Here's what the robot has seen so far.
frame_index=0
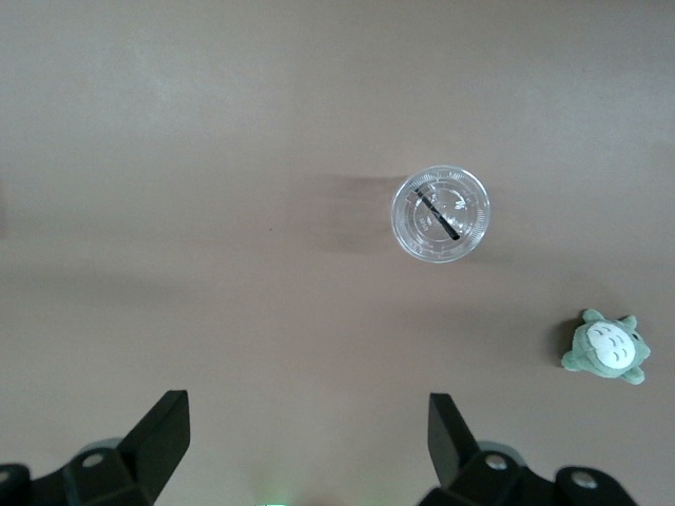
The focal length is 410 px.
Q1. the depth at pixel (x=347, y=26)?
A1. ~49.4 cm.

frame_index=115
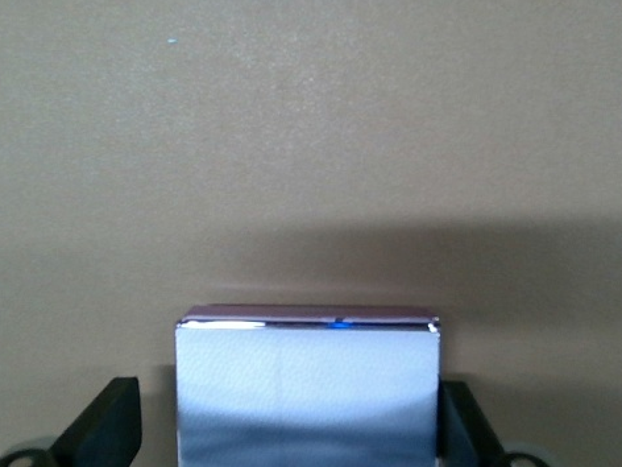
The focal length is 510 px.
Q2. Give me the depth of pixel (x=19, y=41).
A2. ~16.0 cm.

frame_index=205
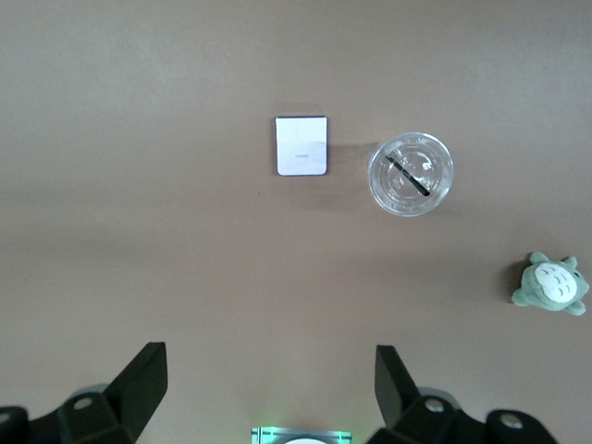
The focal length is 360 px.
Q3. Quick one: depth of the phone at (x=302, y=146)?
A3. ~54.1 cm.

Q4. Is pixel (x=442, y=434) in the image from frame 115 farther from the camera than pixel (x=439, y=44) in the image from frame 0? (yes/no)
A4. No.

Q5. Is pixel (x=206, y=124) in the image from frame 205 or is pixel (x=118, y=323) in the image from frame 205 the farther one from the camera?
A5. Pixel (x=118, y=323) in the image from frame 205.

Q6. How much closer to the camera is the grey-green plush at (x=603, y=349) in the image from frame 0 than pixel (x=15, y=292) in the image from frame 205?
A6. 8.4 cm.

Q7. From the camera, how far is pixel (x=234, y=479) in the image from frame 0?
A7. ~65.8 cm.

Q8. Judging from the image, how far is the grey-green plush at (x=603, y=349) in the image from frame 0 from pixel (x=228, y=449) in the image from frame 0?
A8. ~56.8 cm.

